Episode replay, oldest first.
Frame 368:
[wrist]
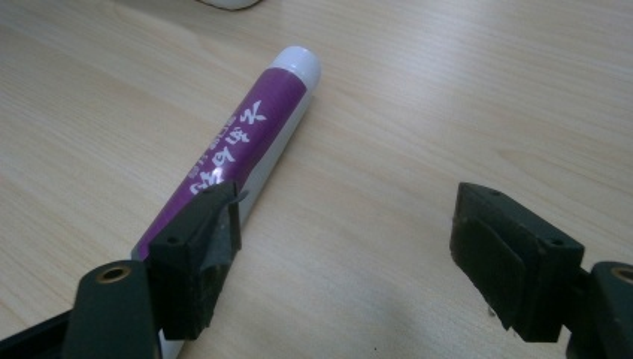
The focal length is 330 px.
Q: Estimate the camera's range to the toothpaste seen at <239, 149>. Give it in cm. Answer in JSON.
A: {"answer_cm": 13.6}
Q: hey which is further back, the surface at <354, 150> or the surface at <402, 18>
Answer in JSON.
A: {"answer": "surface at <402, 18>"}
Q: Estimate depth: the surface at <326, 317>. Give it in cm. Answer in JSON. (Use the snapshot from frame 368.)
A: {"answer_cm": 12.8}
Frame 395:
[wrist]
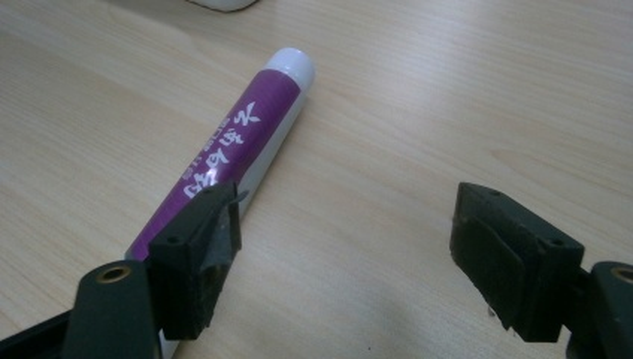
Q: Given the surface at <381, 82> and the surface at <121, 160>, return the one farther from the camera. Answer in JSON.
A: {"answer": "surface at <381, 82>"}
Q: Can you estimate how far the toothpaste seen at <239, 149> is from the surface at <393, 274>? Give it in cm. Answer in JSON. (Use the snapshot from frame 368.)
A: {"answer_cm": 8.4}
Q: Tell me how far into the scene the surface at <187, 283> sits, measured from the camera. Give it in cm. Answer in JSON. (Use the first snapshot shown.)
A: {"answer_cm": 6.4}
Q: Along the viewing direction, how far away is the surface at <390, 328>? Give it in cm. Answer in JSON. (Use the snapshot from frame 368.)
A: {"answer_cm": 12.6}
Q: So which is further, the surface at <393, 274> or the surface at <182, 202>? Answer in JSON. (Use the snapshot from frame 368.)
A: {"answer": "surface at <393, 274>"}
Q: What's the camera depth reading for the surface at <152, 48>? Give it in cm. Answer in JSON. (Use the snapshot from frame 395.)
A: {"answer_cm": 22.7}
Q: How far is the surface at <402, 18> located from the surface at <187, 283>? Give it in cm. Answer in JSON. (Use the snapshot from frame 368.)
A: {"answer_cm": 26.0}
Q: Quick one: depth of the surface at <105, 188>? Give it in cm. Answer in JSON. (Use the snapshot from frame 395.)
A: {"answer_cm": 16.1}
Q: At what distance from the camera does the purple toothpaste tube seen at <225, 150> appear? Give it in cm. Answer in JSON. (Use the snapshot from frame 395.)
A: {"answer_cm": 13.6}
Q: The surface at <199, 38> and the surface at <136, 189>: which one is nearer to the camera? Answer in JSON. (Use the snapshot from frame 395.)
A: {"answer": "surface at <136, 189>"}
